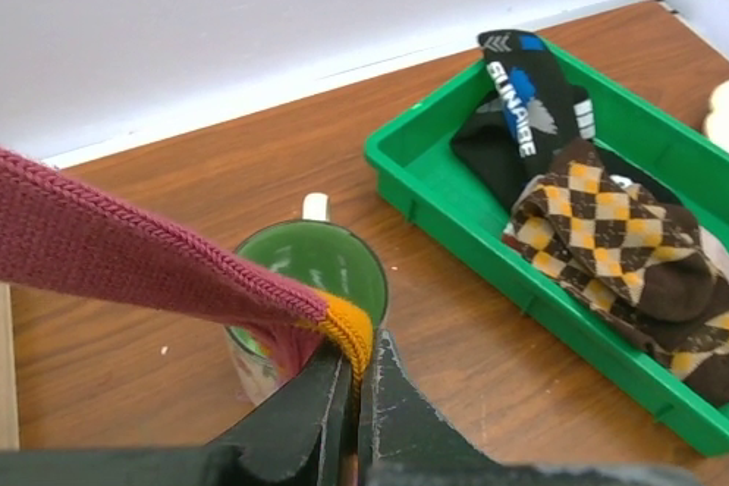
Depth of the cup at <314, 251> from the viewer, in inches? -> 14.7
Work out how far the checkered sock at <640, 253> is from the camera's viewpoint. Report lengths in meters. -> 0.446
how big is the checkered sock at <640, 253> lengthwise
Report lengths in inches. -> 6.0
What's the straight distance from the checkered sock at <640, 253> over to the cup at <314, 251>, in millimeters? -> 255
